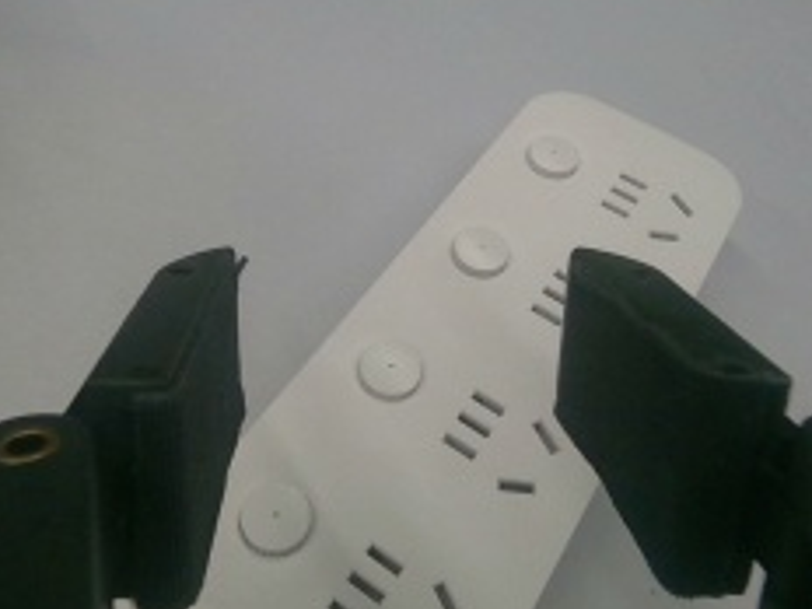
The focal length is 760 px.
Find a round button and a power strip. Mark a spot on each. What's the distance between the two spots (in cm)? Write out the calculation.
Round button: pixel (278, 509), depth ≈ 15.4 cm
Power strip: pixel (411, 477), depth ≈ 16.1 cm
Difference across the image ≈ 2.8 cm
Depth difference = 16.1 - 15.4 = 0.7 cm
Straight-line distance = √(difference across the image² + depth difference²) = √(2.8² + 0.7²) = 2.9 cm
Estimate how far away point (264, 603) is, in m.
0.145
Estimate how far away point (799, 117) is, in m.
0.283
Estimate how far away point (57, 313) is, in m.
0.218
